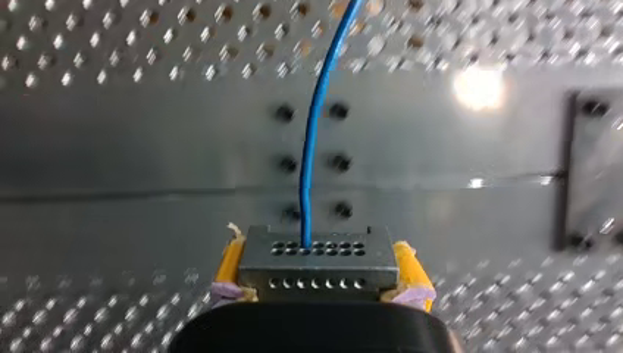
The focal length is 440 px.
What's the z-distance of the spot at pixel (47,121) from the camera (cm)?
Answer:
25.0 cm
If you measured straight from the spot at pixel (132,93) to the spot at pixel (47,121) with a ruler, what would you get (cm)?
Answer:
5.2 cm
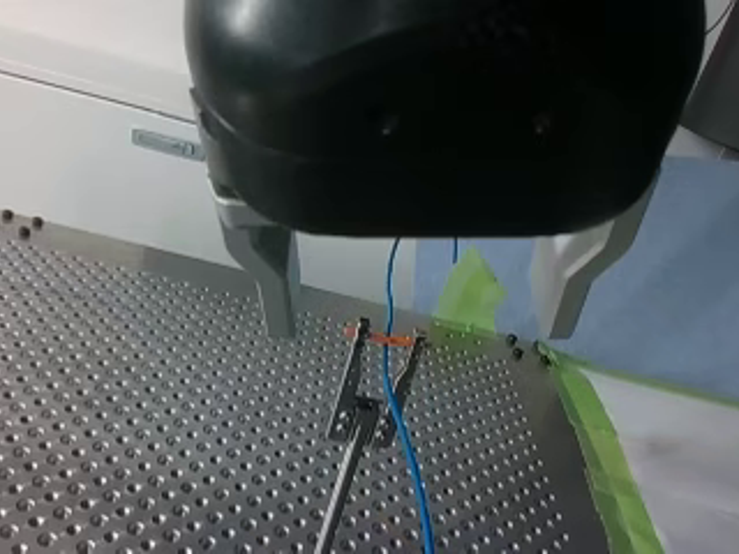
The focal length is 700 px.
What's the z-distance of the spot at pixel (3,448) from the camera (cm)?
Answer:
41.2 cm
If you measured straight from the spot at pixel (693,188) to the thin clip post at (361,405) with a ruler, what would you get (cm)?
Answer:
93.8 cm
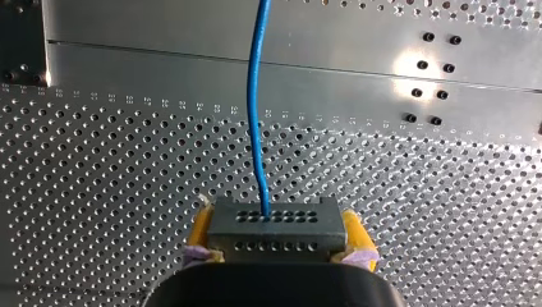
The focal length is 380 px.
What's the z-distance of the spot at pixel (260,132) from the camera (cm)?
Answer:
45.5 cm
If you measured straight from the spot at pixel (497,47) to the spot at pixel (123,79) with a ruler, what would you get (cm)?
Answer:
41.9 cm
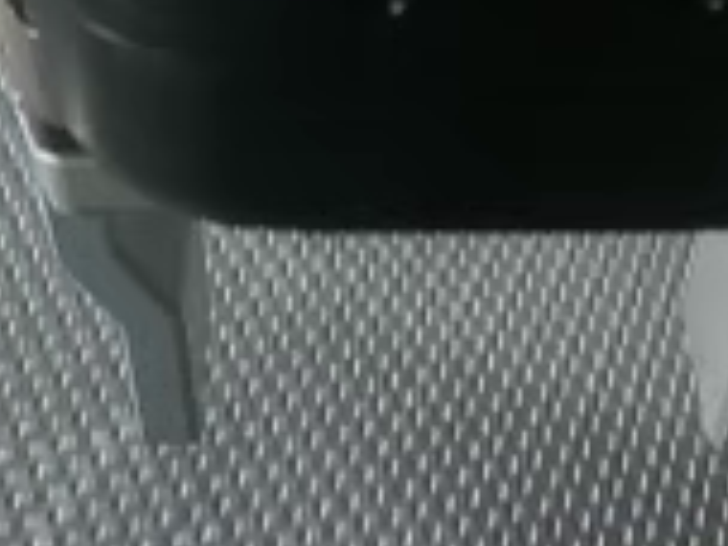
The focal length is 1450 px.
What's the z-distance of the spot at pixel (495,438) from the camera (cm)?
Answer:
70.0 cm
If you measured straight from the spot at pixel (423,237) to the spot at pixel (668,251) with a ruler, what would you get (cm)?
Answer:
14.3 cm
